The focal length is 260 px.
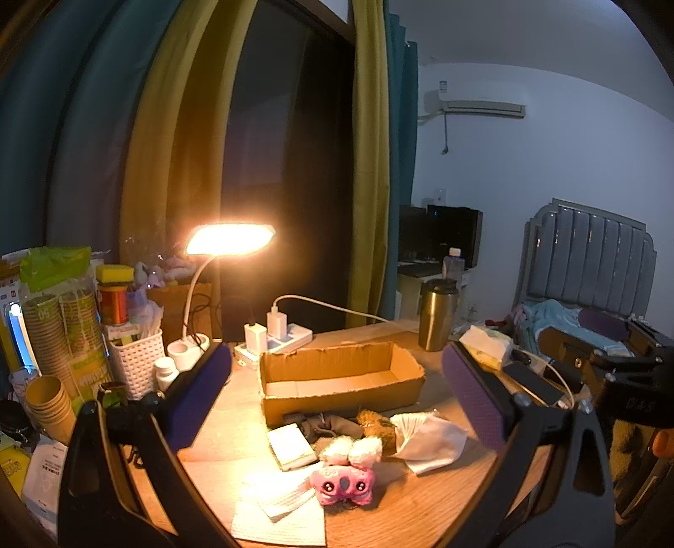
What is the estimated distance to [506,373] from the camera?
0.44m

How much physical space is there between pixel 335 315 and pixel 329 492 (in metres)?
0.98

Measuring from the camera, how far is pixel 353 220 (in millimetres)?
1091

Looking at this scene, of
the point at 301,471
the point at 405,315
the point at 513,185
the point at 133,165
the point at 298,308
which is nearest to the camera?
the point at 301,471

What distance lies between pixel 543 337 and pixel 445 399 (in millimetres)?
347

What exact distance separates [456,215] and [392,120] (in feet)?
3.24

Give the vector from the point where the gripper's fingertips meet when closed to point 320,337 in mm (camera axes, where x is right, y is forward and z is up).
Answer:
(-37, 521, -133)

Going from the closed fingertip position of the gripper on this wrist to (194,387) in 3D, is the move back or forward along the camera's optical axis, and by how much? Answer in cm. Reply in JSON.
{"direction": "back", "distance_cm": 5.5}

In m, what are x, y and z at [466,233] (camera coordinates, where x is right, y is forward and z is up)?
(0.988, 1.748, 0.292)

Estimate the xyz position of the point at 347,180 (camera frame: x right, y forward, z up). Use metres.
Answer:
(0.057, 1.131, 0.421)

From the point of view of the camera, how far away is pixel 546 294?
1.61 m

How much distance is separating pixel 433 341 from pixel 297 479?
44.6 cm

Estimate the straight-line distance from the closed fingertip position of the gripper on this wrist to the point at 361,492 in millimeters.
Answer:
233

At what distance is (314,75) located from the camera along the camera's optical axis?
42.94 inches

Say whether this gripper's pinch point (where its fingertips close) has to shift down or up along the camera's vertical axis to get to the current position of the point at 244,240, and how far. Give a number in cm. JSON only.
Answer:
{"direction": "up", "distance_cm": 7.9}

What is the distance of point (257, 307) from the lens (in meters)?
0.91

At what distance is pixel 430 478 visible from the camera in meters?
0.24

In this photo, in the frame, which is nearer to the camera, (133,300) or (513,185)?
(133,300)

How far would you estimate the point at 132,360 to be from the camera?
296 mm

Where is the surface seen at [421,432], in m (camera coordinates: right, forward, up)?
(0.110, 0.272, -0.204)

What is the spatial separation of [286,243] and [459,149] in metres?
1.86

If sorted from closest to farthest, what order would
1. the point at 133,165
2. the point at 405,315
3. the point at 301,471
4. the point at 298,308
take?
the point at 301,471 < the point at 133,165 < the point at 298,308 < the point at 405,315

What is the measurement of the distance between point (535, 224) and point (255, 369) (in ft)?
7.23

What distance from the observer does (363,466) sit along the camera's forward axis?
0.807 feet

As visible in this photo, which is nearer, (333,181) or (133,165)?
(133,165)

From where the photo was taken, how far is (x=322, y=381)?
459mm

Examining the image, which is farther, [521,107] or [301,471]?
[521,107]
